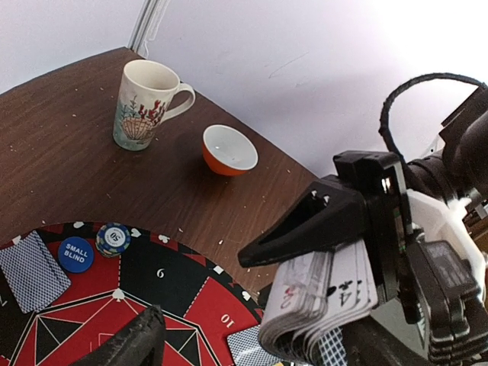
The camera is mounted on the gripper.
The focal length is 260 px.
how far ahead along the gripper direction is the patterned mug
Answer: Still 29.7 centimetres.
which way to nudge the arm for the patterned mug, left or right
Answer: Going by the photo, left.
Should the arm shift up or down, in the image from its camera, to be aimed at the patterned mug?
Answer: Up, toward the patterned mug.
